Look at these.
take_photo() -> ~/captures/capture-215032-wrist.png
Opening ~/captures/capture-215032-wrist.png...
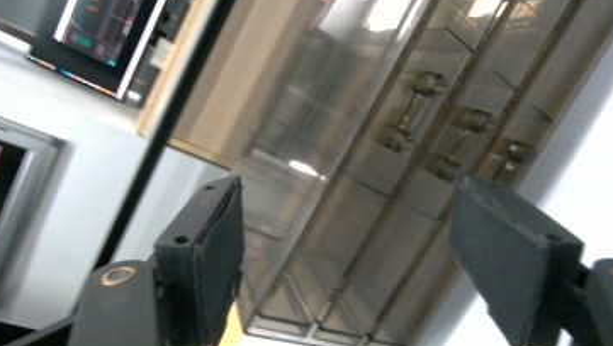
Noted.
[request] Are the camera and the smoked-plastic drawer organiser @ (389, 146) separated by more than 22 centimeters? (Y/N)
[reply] N
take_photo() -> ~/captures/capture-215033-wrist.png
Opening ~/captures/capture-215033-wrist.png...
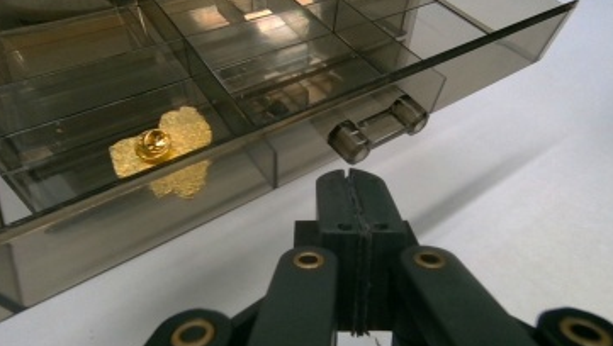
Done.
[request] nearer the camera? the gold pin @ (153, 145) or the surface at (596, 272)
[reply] The gold pin @ (153, 145)
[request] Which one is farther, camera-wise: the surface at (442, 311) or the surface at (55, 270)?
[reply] The surface at (55, 270)
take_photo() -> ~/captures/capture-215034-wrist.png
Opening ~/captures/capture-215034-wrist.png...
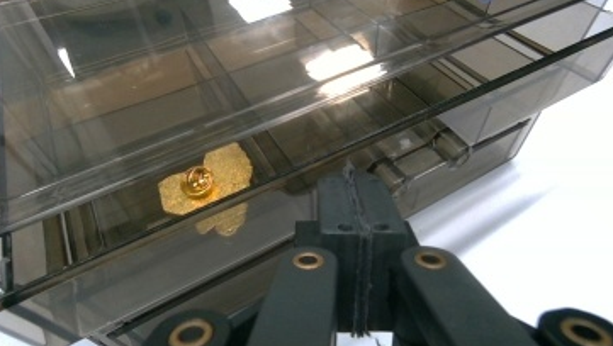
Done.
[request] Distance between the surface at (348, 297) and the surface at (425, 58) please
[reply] Roughly 8.4 centimeters
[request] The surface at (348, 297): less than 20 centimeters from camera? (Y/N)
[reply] Y
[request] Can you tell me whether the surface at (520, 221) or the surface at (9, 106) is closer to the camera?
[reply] The surface at (9, 106)
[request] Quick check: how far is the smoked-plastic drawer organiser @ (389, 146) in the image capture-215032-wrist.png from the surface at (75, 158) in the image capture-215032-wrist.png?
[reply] Roughly 131.2 centimeters
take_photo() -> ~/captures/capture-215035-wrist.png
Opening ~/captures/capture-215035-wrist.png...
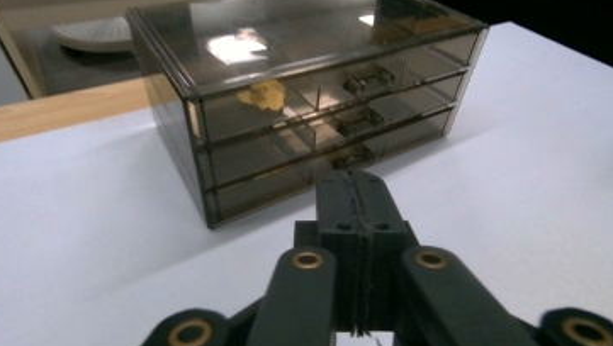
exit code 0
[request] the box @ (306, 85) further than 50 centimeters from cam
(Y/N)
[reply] N
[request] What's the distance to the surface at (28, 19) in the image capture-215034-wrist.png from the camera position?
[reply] Roughly 15.5 centimeters
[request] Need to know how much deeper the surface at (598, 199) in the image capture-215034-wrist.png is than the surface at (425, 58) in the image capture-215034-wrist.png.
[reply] Roughly 8.6 centimeters
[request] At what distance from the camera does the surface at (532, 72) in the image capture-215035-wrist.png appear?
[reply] Roughly 46.0 centimeters
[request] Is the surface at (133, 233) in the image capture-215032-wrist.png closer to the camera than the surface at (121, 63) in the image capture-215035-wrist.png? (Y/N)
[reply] Y
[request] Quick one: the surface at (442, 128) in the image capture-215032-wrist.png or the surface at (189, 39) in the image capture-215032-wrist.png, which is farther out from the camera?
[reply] The surface at (189, 39) in the image capture-215032-wrist.png
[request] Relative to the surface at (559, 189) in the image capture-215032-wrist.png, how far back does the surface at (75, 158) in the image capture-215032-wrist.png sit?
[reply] Roughly 102.9 centimeters
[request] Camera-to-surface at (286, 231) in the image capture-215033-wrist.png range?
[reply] Roughly 18.3 centimeters
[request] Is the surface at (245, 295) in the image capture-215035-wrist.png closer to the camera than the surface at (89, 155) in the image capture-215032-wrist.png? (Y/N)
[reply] Y
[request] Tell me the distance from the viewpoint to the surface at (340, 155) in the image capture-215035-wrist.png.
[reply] Roughly 27.8 centimeters
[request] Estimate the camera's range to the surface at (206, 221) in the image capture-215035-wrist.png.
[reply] Roughly 24.6 centimeters
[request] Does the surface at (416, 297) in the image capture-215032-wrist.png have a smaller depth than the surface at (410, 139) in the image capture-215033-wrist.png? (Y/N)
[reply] Y
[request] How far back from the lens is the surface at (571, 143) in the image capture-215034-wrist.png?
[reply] Roughly 23.7 centimeters
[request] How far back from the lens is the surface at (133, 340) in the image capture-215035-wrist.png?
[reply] Roughly 19.6 centimeters
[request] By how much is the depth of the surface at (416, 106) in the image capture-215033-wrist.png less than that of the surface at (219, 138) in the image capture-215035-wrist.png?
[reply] 8.7 centimeters
